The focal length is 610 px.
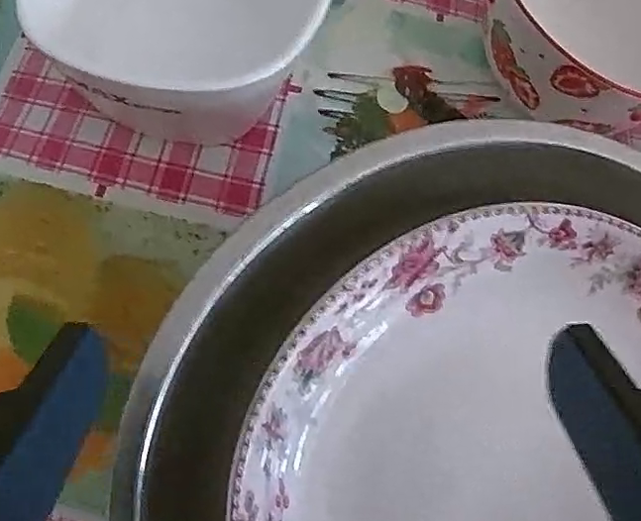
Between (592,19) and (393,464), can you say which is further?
(592,19)

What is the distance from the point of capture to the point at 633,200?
18.2cm

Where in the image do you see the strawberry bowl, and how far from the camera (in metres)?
[609, 11], 0.251 metres

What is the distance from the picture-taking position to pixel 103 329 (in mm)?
207

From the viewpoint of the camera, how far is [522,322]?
0.631ft

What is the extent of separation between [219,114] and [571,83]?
0.421 ft

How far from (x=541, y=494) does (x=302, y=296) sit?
106mm

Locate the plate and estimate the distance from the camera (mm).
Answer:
[446,486], 179 mm

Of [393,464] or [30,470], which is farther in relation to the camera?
[393,464]

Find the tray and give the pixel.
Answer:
[188, 358]

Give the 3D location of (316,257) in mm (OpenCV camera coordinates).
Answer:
(-1, -1, 165)

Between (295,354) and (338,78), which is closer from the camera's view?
(295,354)

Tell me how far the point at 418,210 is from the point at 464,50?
0.430ft

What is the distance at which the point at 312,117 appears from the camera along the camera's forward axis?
0.244 metres

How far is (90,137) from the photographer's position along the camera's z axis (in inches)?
9.00

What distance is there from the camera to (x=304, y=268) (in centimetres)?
16.4

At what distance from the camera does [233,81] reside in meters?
0.173

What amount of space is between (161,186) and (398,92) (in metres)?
0.108

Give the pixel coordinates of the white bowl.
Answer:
(178,1)

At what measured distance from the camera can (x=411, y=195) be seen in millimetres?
173

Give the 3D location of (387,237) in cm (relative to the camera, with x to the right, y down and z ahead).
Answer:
(1.9, -0.6, 17.0)
